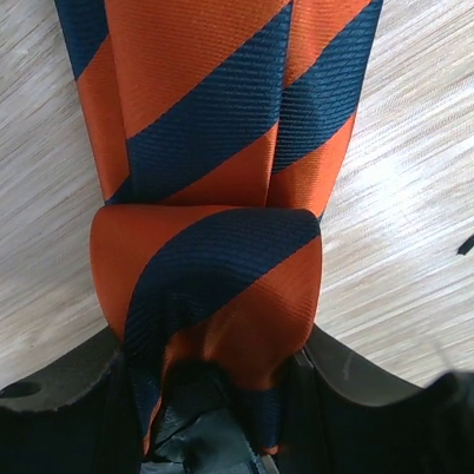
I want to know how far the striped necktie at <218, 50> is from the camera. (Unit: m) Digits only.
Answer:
0.081
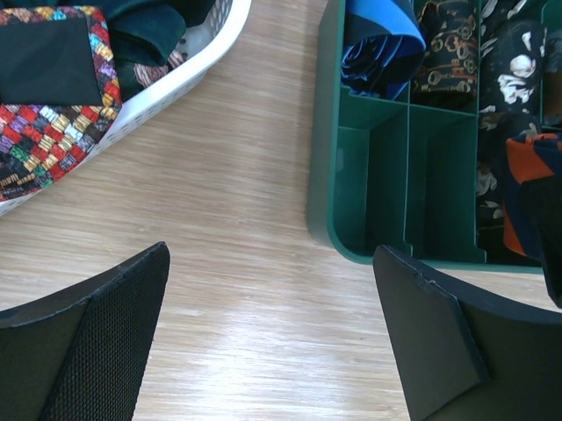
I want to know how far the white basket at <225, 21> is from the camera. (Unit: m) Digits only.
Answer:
0.218
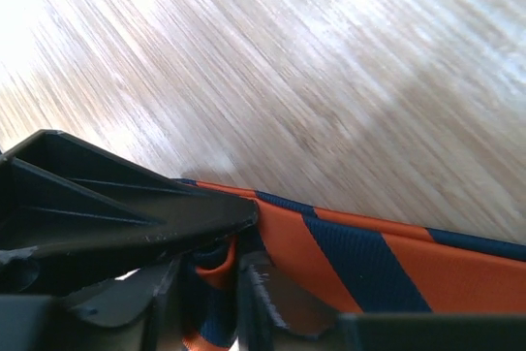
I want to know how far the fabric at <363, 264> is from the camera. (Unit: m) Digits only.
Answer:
0.111
